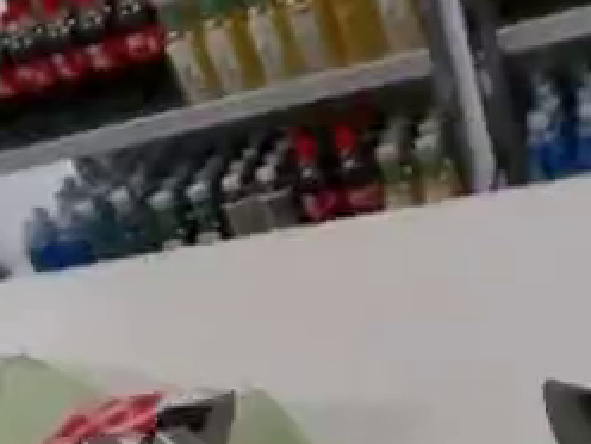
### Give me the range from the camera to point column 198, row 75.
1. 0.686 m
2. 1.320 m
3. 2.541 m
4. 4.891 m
2

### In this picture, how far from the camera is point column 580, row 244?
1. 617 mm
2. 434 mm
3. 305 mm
2

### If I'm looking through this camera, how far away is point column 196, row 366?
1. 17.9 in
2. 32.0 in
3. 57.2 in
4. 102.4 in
1

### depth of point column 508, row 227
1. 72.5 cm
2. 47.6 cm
2

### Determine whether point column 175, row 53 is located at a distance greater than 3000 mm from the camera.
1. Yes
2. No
2

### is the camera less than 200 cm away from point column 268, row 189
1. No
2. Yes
2

